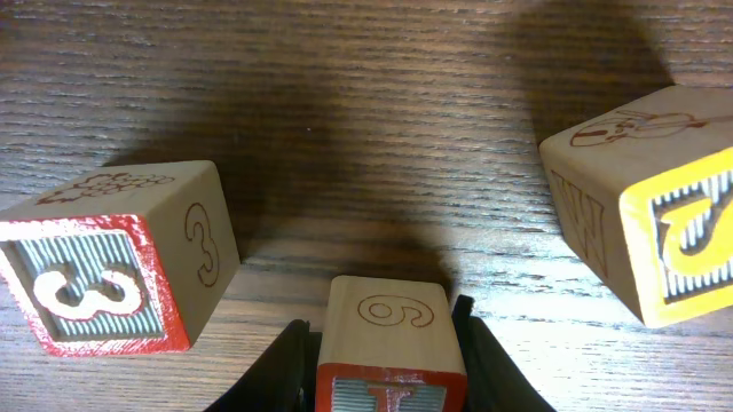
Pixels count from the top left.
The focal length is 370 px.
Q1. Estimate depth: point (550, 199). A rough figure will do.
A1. Estimated at 4 inches.

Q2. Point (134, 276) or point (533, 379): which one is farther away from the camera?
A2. Looks like point (533, 379).

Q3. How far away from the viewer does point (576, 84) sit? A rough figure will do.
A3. Its depth is about 3 inches.

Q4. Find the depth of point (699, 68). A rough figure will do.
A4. About 3 inches from the camera.

